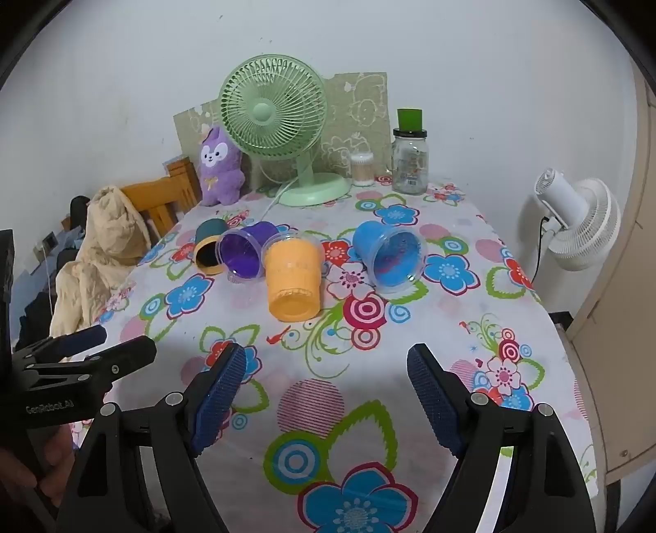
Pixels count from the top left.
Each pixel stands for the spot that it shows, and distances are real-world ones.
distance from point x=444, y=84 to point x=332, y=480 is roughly 29.7 inches
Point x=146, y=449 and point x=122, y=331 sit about 8.2 inches from each other.
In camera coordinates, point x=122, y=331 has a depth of 11.5 inches.
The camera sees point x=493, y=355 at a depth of 8.0 inches.
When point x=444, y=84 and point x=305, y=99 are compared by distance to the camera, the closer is point x=305, y=99.
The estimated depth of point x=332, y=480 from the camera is 5.8 inches.
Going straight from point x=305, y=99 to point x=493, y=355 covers 17.8 inches.
